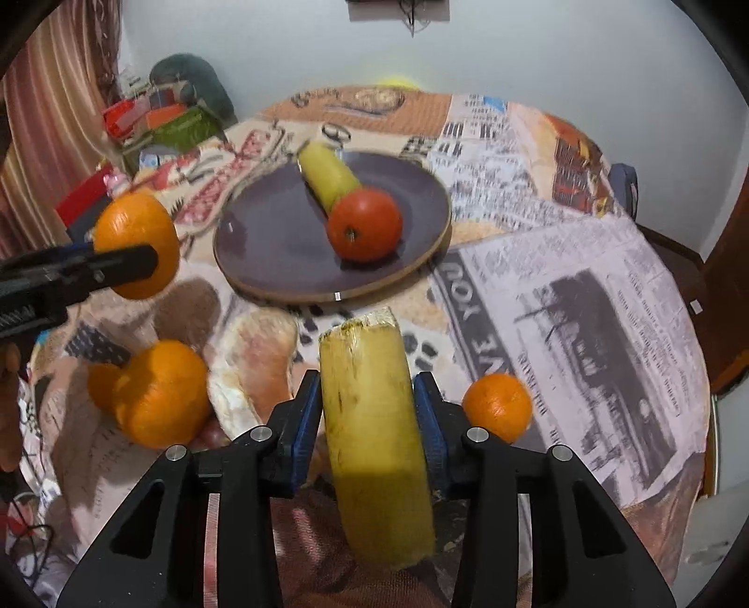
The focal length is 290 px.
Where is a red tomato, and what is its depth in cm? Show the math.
Pixel: (365, 222)
Endpoints: (330, 243), (398, 209)
Size in pixels = sqrt((398 - 330)^2 + (243 - 209)^2) = 76 px
Physical size: about 4.7 cm
Depth = focal length * physical size / size in pixels = 290 * 4.7 / 76 = 17.9 cm
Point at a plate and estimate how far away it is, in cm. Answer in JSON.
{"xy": [274, 252], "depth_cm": 21.1}
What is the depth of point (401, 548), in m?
0.072
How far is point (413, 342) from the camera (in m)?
0.169
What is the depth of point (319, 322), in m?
0.176
